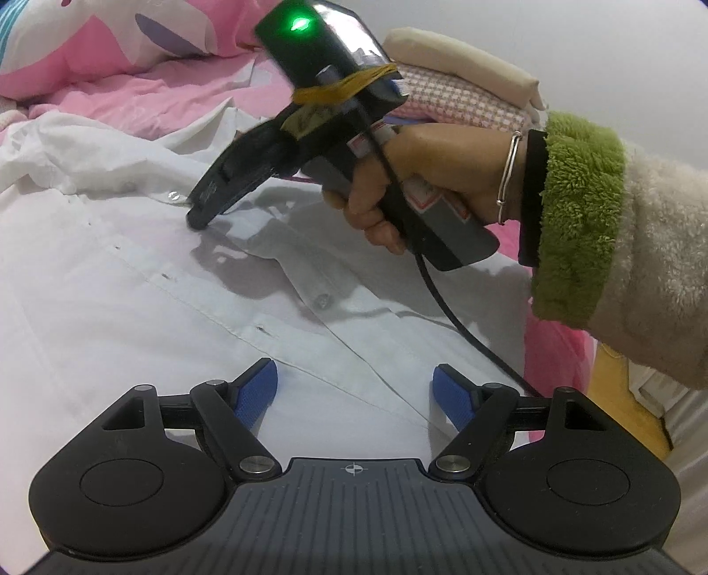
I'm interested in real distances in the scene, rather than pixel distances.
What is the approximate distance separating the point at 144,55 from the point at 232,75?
18.3 cm

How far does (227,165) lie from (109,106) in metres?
0.393

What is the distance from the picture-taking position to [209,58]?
0.485 meters

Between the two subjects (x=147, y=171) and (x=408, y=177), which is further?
(x=147, y=171)

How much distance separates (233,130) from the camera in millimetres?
364

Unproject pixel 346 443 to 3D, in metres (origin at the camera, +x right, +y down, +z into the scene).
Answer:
(-0.004, 0.067, 0.135)

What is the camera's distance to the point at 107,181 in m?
0.244

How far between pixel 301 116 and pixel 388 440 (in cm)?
15.8

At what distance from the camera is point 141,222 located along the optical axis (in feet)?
0.738

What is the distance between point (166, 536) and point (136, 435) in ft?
0.107

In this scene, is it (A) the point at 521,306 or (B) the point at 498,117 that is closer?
(A) the point at 521,306

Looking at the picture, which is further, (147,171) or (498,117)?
(498,117)

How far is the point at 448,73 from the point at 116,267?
464mm

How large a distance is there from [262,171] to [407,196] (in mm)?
79

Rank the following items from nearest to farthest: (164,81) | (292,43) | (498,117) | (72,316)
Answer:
(292,43), (72,316), (498,117), (164,81)

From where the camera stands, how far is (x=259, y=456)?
0.064 m

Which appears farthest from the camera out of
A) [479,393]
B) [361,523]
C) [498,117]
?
[498,117]

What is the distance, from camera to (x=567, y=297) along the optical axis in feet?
0.534

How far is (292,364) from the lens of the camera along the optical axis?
0.159 metres

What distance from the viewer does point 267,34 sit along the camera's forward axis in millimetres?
120

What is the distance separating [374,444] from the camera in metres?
0.137

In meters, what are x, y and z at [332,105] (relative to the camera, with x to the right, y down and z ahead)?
(-0.010, -0.084, 0.132)

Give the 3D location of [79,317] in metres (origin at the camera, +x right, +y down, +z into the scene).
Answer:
(-0.160, 0.015, 0.143)
